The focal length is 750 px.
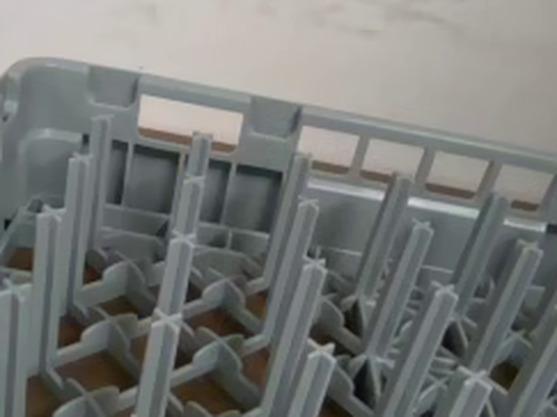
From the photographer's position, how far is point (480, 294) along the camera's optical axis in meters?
0.457

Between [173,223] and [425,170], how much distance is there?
153 millimetres

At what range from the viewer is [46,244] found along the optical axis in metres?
0.315

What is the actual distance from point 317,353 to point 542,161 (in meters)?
0.255

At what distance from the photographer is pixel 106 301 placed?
38.6 cm

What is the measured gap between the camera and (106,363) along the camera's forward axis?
34.7cm

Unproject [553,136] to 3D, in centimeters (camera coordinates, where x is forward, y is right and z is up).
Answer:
(63.3, 21.9, 5.8)

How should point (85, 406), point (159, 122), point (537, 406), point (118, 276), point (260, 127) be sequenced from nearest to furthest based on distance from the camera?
point (85, 406) < point (537, 406) < point (118, 276) < point (260, 127) < point (159, 122)

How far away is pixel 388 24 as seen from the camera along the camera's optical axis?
58.7 cm

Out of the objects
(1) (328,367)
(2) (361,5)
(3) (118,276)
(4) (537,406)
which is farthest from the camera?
(2) (361,5)

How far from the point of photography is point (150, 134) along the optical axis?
0.457 m

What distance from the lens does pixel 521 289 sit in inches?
15.48

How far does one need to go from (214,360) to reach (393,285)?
100mm

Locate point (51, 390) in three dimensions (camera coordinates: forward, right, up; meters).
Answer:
(0.316, -0.100, -0.080)

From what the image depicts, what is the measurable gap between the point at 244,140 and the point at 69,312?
147 millimetres

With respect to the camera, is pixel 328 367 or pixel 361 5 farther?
pixel 361 5

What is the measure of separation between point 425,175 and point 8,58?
0.351 meters

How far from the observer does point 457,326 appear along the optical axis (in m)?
0.429

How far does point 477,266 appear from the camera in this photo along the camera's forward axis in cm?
43.5

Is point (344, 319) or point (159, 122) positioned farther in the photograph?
point (159, 122)

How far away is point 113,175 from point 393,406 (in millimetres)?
215

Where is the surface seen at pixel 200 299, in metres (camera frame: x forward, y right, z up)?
(0.395, -0.042, -0.048)

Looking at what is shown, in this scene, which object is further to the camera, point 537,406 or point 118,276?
point 118,276
